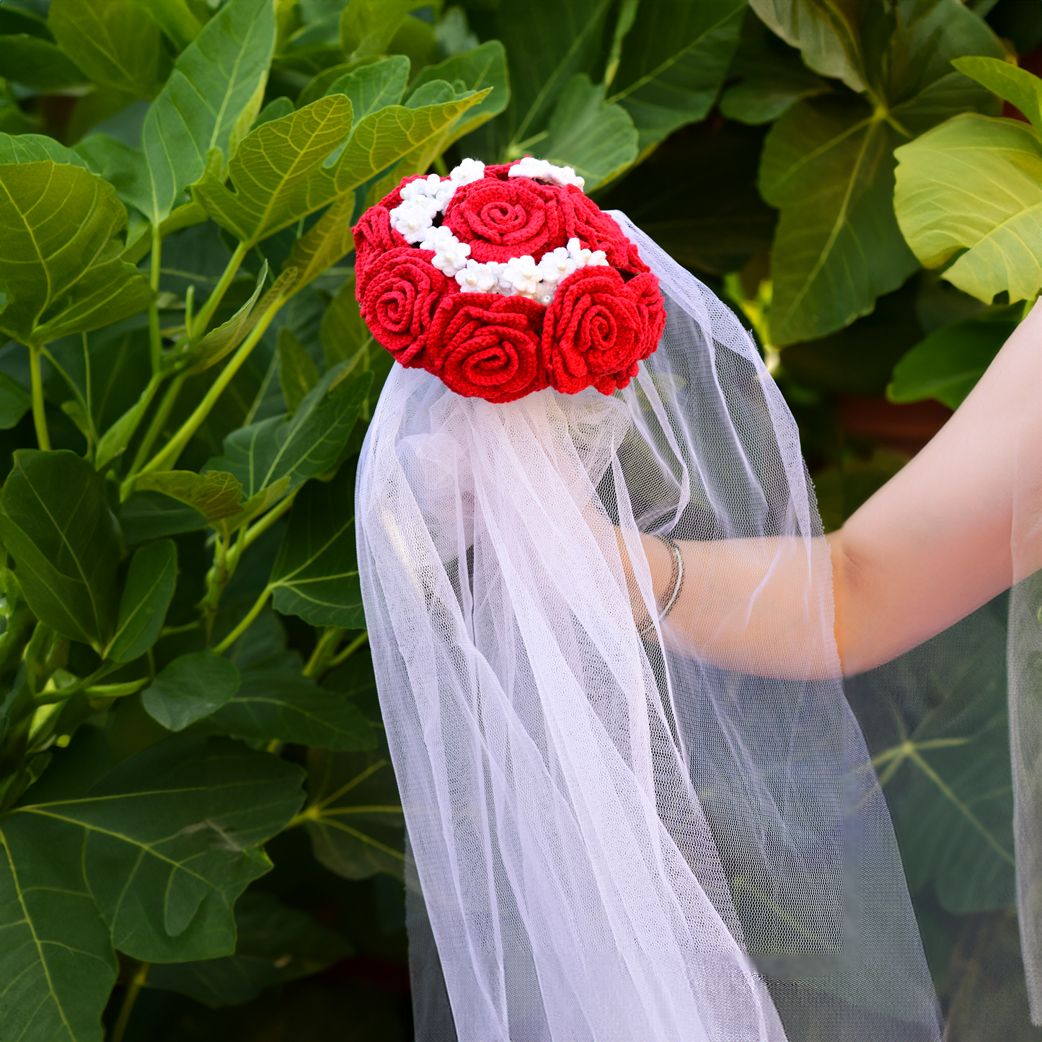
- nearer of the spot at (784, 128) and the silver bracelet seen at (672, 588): The silver bracelet seen at (672, 588)
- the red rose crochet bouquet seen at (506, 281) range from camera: 84.8 cm
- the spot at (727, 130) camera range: 144.2 cm
